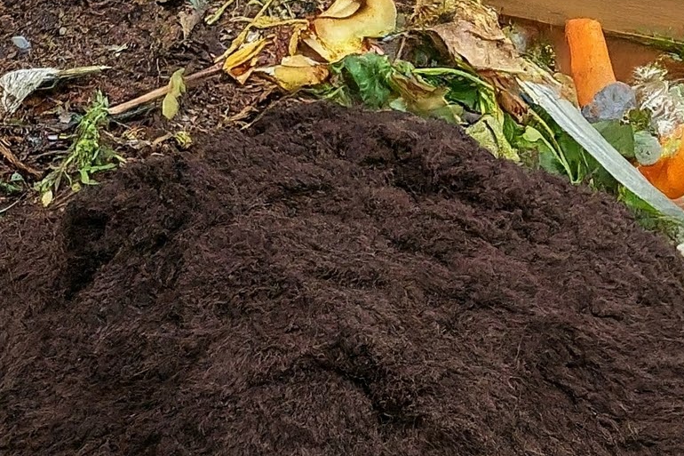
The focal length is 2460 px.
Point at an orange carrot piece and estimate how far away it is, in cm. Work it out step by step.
Position in the image: (588, 59)
Edges: (582, 18), (591, 100)
Size in the image = sqrt((591 - 582)**2 + (100 - 18)**2) = 82 px
Physical size ~ 4.4 cm
Depth = focal length * physical size / size in the image = 2460 * 4.4 / 82 = 132.0 cm
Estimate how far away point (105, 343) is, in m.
1.047
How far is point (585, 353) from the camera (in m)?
1.031
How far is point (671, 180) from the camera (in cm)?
124.8
